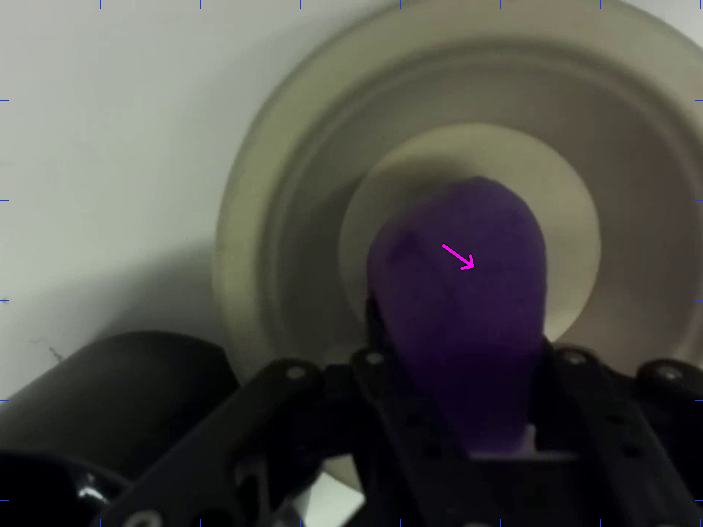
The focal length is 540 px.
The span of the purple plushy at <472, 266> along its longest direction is 5.7 cm.
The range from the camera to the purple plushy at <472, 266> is 13.3 cm.
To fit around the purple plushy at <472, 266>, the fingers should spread 4.0 cm.
